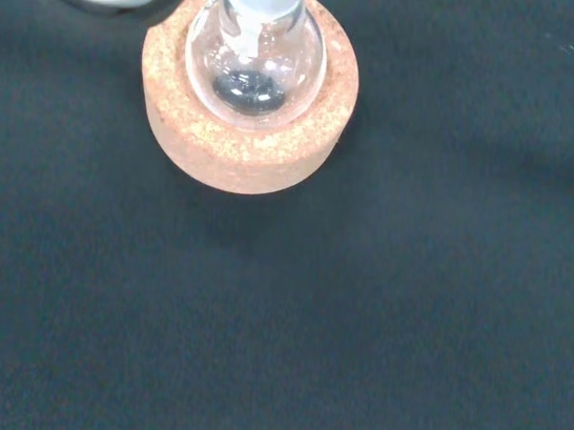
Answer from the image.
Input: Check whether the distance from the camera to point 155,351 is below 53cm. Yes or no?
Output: yes
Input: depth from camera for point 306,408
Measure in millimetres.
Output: It's roughly 228mm from the lens.
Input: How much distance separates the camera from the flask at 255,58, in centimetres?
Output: Maybe 21.7cm.
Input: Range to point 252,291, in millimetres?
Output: Somewhere near 238mm.
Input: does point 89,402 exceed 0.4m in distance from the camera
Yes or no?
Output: no
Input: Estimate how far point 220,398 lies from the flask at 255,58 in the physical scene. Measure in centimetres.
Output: The distance is about 11.7cm.
